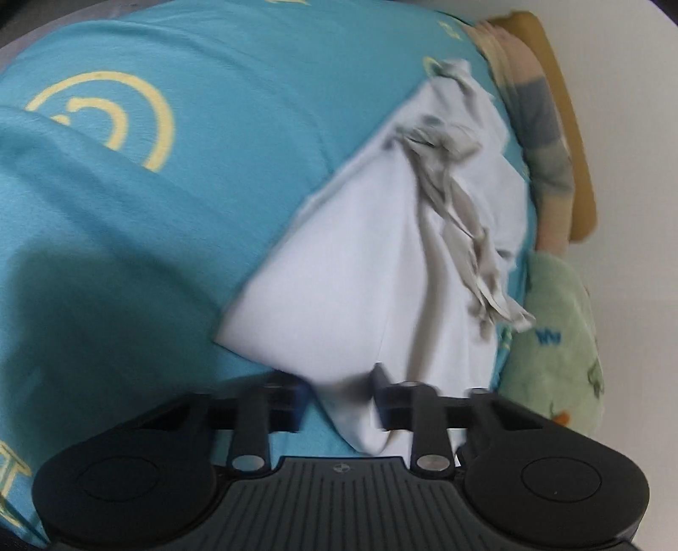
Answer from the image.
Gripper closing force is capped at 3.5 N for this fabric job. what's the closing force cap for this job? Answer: 3.5 N
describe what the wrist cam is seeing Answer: A black two-jaw gripper is over a blue-green sheet with yellow markings, with a crumpled whitish garment on it and soft striped and pale green items along the wall side.
What's the camera depth reading for the pale grey-white shirt at 359,271? I need it in centimeters. Answer: 15.7
From the camera, how far is the point at 555,351? I need it in centimeters. Answer: 45.5
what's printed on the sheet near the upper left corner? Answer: There are yellow curved lines, one arc inside another.
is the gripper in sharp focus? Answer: No, it's a bit blurry
